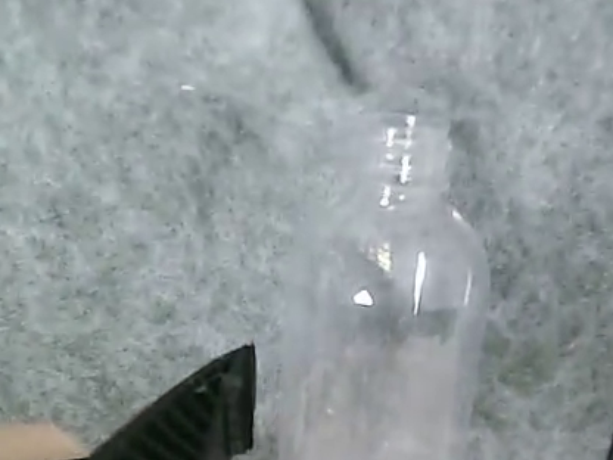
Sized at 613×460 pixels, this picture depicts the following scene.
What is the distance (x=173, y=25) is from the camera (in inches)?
5.53

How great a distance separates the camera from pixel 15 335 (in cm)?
16.2

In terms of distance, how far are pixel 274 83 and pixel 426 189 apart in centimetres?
4.1

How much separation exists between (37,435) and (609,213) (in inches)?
5.98

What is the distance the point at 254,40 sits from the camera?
0.465 ft

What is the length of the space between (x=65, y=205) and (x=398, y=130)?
0.076 metres

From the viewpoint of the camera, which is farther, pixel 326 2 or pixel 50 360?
pixel 50 360

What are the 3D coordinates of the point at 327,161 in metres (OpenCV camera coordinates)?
(0.005, -0.015, 0.150)

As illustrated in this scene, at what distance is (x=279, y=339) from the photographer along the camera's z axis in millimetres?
163

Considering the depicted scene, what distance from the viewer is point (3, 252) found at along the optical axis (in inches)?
6.12

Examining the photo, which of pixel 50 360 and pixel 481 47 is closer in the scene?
pixel 481 47

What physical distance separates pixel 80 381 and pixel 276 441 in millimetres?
52

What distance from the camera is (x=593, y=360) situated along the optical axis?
164mm

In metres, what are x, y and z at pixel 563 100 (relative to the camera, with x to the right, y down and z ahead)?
(0.057, -0.028, 0.147)

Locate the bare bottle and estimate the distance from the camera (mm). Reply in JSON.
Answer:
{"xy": [382, 400], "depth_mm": 165}

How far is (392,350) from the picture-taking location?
0.529ft

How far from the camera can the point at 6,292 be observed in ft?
0.519
